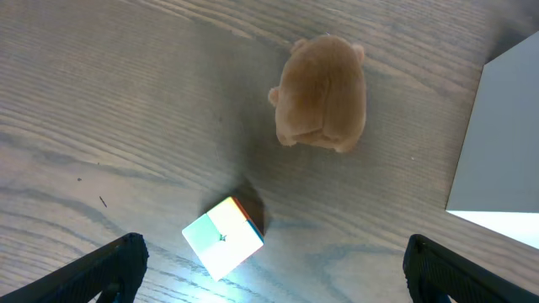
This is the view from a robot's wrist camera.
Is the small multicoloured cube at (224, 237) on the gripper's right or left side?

Left.

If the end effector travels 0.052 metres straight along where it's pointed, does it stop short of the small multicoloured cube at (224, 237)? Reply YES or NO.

YES.

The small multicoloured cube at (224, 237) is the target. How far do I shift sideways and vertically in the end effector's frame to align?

Left 0.038 metres and down 0.089 metres.

